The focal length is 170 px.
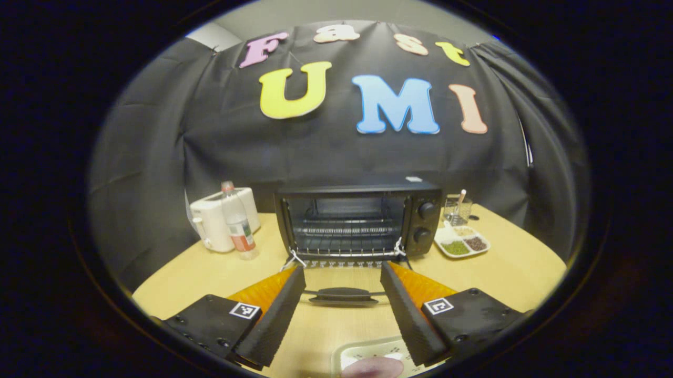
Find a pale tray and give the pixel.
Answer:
[366, 353]

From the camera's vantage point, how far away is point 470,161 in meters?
0.589

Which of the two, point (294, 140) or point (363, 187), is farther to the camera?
point (294, 140)

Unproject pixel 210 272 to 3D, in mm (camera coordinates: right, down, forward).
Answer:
(-356, 258, 322)

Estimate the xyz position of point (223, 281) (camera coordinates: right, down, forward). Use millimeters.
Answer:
(-289, 260, 297)

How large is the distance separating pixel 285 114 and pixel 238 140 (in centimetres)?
26.7

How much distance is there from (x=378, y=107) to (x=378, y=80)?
6.23 inches

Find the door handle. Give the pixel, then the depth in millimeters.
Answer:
(343,296), 251 millimeters

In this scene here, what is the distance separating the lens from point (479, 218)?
0.493 meters

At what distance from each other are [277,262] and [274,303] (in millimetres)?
374

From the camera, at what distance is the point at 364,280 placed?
1.062 ft

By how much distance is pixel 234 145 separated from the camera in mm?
674

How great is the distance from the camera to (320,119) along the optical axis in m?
0.626

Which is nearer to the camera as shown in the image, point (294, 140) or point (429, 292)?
point (429, 292)

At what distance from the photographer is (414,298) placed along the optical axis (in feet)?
0.250

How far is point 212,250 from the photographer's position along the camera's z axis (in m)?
0.430

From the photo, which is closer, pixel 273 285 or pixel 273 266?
pixel 273 285

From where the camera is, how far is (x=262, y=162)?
69.2 cm

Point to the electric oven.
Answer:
(357, 223)

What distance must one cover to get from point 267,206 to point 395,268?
725 millimetres
